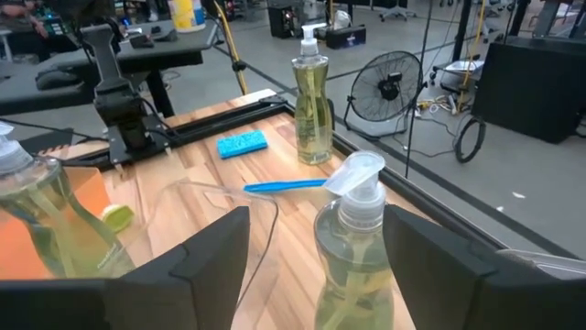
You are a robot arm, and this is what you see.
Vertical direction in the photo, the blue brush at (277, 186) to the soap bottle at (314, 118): up.
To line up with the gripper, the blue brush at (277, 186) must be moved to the right in this image.
